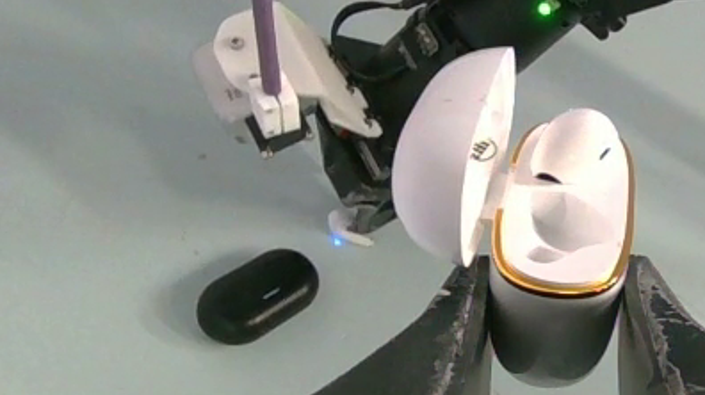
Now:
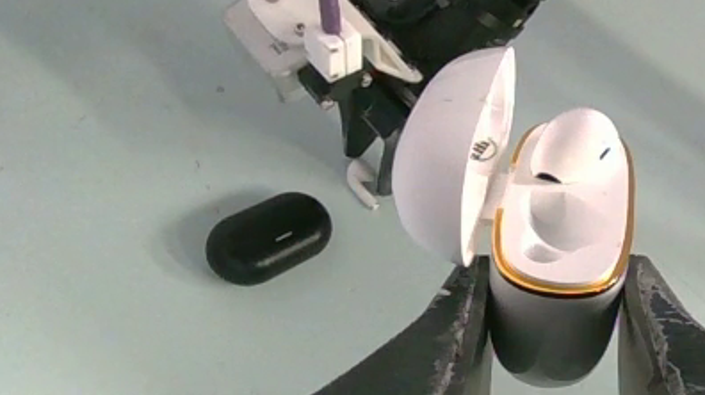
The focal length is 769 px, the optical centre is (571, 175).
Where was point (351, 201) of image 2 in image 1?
[338, 247]
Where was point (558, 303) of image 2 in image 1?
moved
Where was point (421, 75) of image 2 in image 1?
[384, 125]
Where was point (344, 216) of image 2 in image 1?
[331, 266]
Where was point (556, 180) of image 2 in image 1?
moved
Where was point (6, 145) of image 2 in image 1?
out of view
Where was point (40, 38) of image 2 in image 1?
[23, 126]
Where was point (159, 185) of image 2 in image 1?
[148, 256]
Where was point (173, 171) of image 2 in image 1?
[161, 241]
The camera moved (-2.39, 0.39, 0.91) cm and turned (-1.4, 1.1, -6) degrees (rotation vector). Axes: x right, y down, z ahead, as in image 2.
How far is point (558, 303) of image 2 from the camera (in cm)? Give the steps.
Match in image 1: it moved, so can't triangulate
Depth by eye ≈ 11.8 cm
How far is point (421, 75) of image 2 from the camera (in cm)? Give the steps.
Match in image 1: (384, 125)
Lens distortion: small
With the camera's turn undone = (384, 125) rotated by (1.4, -1.1, 6) degrees = (375, 86)
Parallax in x = 375 − 421 = -46 px
Pixels from centre = 375 − 571 = -196 px
Depth = (focal length × move right − pixels from centre × move ahead) ÷ parallax = (769 × (-2.39) − (-196) × 0.91) ÷ (-46) = (-1837.91 − (-178.36)) ÷ (-46) = -1659.55 ÷ (-46) = 36.1 cm
